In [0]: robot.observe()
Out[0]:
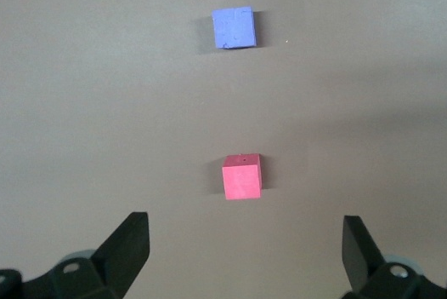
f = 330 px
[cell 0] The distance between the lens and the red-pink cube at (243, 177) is 0.55 m.
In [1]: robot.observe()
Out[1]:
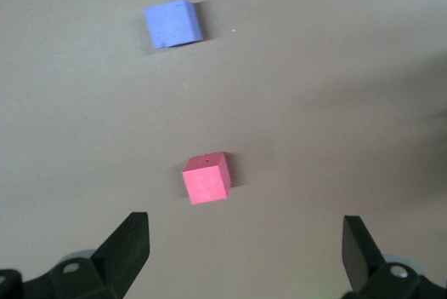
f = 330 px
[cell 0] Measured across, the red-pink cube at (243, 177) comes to 0.06 m.
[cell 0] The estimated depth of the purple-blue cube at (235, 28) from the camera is 0.51 m.
